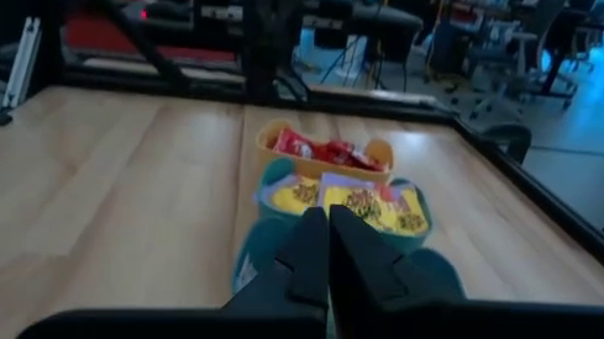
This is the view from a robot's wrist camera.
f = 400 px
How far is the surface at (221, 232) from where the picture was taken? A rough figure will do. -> 15in
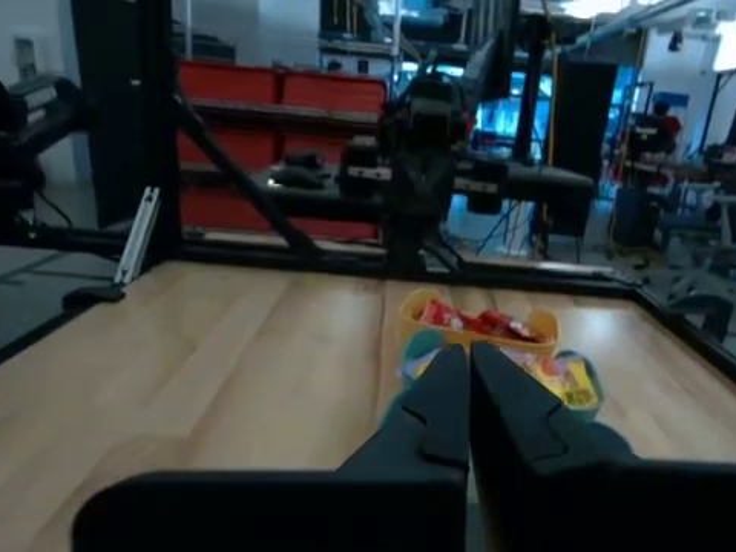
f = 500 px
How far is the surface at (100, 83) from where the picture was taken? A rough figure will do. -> 133in
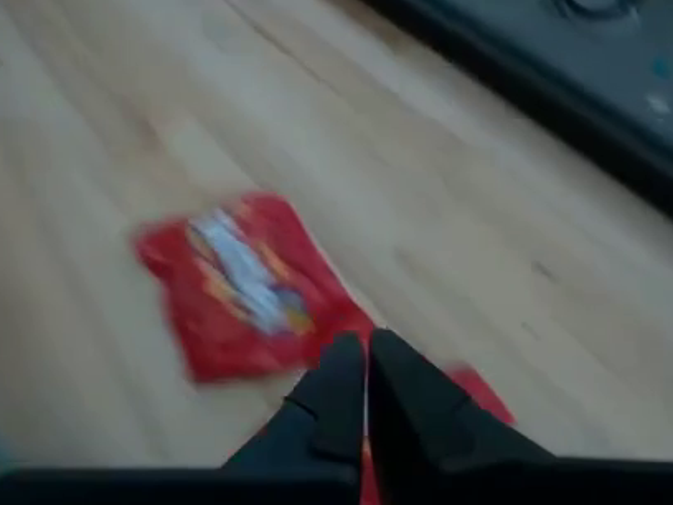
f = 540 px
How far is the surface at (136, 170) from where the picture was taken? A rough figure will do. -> 10in
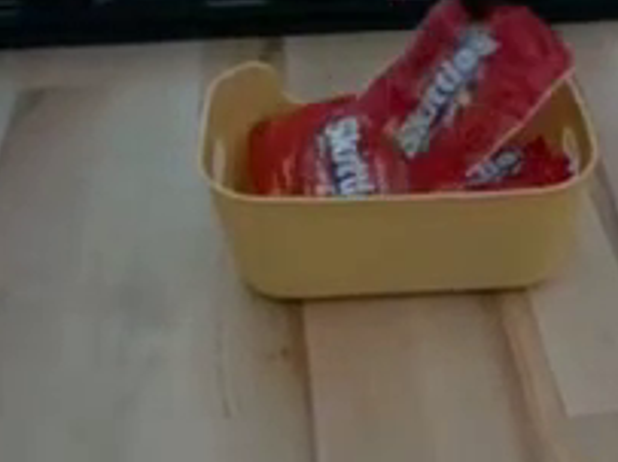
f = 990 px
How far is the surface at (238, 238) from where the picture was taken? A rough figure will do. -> 15in
